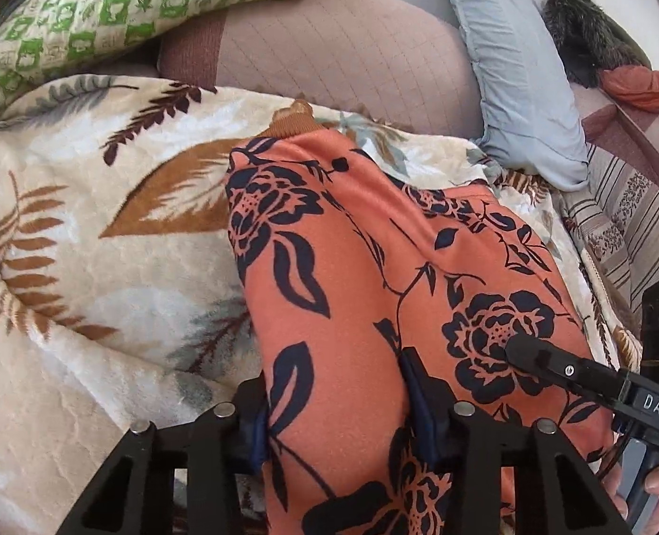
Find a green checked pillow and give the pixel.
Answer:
(120, 17)

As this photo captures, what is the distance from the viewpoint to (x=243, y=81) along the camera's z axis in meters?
0.332

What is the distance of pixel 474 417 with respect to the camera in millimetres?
69

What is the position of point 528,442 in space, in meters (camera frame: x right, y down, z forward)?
(0.058, 0.051, 0.058)

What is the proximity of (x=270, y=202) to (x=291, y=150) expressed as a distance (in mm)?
46

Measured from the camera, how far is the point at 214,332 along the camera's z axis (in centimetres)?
15.5

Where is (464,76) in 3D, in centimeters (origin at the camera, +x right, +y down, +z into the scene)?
(22.6, -33.3, 37.8)

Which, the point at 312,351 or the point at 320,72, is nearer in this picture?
the point at 312,351

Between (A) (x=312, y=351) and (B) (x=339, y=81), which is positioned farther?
(B) (x=339, y=81)

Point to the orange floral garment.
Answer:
(389, 295)

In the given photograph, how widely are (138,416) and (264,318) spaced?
0.289 feet

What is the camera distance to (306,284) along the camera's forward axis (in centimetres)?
10.0

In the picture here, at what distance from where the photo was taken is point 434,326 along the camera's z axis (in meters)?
0.145

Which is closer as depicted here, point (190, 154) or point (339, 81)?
point (190, 154)

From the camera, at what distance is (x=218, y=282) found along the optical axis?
0.173m

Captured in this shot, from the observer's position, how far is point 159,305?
0.494 ft

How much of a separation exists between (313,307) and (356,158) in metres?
0.107

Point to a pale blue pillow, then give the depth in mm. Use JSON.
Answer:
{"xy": [517, 78], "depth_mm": 311}

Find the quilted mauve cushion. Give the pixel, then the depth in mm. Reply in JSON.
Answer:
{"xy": [342, 50], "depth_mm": 326}

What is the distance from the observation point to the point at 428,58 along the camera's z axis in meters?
0.358

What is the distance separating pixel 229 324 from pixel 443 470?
0.136 meters

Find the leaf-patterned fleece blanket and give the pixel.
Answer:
[82, 248]
